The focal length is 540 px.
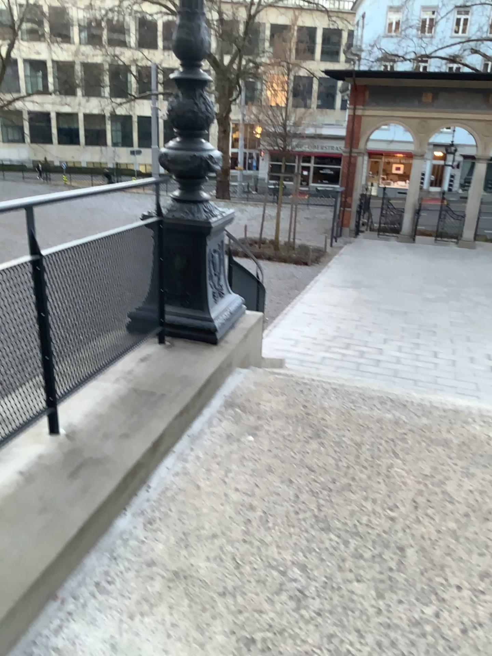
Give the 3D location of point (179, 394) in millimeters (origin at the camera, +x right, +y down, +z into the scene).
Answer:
(-337, 380, 2783)

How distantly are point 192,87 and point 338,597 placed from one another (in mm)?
2706

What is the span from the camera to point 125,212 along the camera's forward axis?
2.78 metres

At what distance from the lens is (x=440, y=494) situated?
236cm

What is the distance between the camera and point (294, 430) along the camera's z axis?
2.81 metres

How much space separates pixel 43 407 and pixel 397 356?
8.65ft

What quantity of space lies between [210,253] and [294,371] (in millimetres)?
955

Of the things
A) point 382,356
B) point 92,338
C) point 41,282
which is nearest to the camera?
point 41,282

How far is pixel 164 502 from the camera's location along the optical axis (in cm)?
224

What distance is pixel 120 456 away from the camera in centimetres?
226

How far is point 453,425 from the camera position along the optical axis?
293 cm

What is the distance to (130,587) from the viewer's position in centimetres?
182

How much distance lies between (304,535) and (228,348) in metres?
1.49

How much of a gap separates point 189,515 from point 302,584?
0.54 meters

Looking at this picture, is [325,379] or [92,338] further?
[325,379]

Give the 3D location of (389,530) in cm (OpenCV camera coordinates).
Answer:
(57, 83, 213)

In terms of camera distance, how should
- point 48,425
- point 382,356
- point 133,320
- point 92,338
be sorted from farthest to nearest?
1. point 382,356
2. point 133,320
3. point 92,338
4. point 48,425

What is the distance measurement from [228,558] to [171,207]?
6.84 ft

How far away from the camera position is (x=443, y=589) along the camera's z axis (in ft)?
6.14

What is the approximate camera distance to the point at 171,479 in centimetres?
238

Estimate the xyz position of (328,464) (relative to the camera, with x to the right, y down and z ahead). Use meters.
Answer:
(0.39, 0.67, 2.54)

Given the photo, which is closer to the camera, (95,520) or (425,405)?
(95,520)
